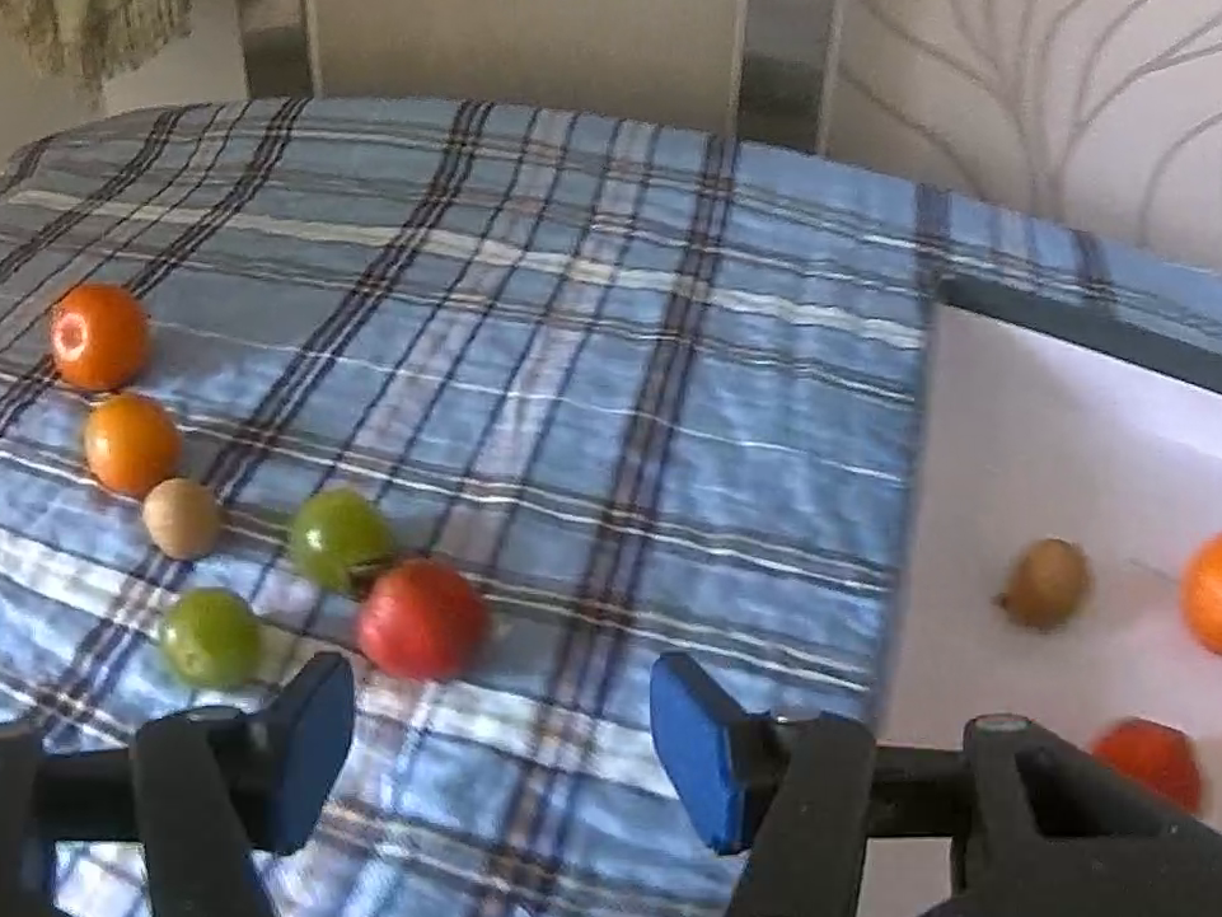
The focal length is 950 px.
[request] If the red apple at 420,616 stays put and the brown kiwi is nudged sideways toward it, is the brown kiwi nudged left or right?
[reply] left
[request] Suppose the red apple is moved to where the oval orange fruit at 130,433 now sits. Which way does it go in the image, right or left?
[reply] left
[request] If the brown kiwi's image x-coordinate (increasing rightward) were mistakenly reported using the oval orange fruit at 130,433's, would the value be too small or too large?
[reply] too small
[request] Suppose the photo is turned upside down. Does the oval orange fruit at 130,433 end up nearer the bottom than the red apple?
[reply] yes
